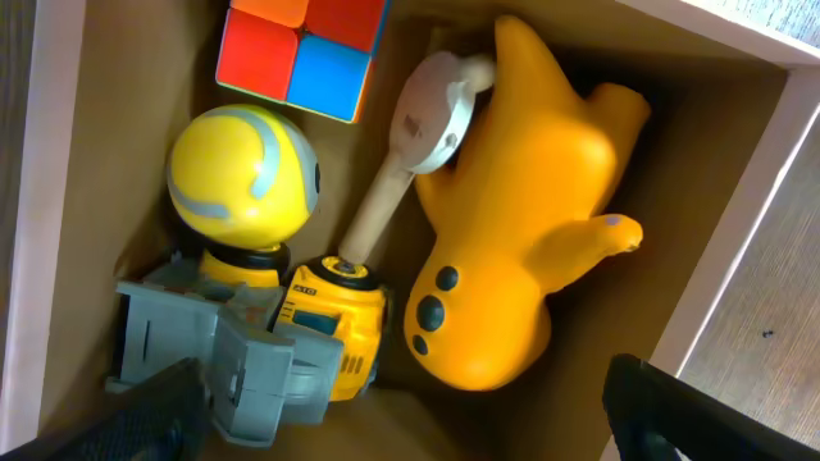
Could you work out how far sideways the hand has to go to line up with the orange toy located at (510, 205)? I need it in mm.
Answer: Right 37 millimetres
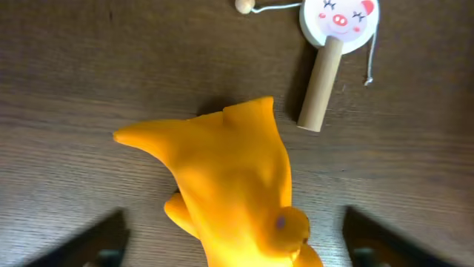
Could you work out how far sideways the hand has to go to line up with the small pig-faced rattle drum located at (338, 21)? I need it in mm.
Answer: Right 68 millimetres
